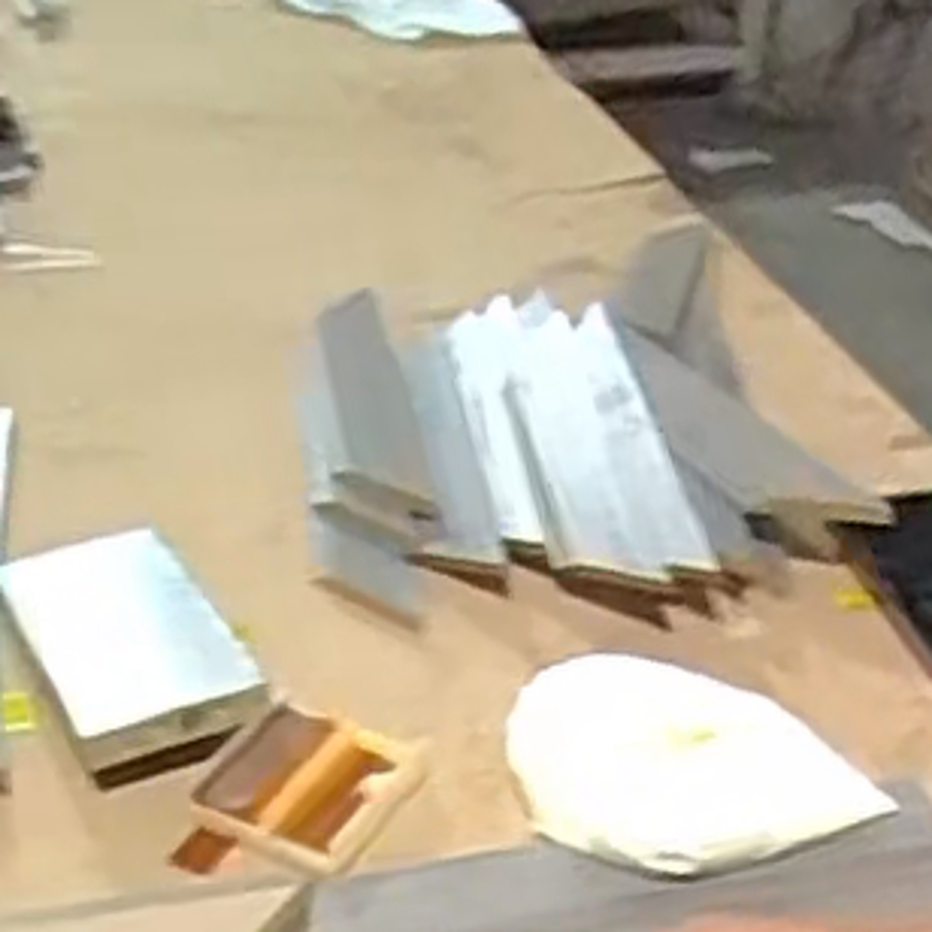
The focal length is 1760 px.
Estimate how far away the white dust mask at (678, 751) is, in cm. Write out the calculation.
Endpoints: (523, 685), (898, 810)
Actual size ≈ 15.1 cm
Apparent size = sqrt((898 - 523)^2 + (810 - 685)^2) = 395 px
Distance from the camera = focal length * actual size / apparent size = 1760 * 15.1 / 395 = 67.3 cm
